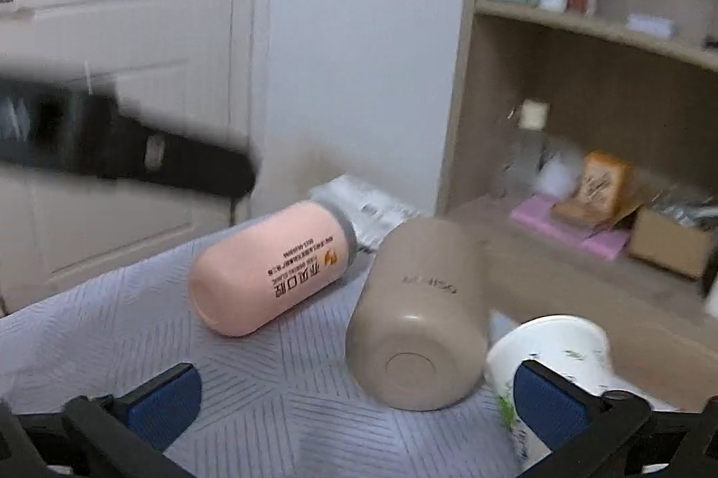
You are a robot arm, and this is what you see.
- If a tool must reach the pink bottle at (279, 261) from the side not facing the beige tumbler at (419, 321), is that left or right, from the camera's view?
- left
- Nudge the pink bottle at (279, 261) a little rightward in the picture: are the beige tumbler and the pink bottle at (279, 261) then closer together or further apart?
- closer together
